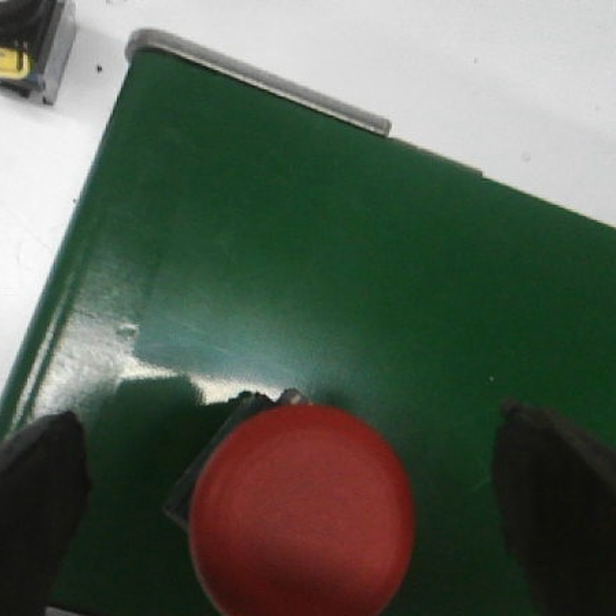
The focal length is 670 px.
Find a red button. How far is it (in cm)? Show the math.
Location: (303, 530)
Edge pixels: (190, 526), (413, 526)
Span in pixels = 413 − 190 = 223 px
True span ≈ 4.0 cm
Distance = focal length × true span ÷ span in pixels = 670 × 4.0 ÷ 223 = 12.0 cm
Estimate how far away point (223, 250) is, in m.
0.194
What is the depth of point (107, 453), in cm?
18.0
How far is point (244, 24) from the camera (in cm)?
28.0
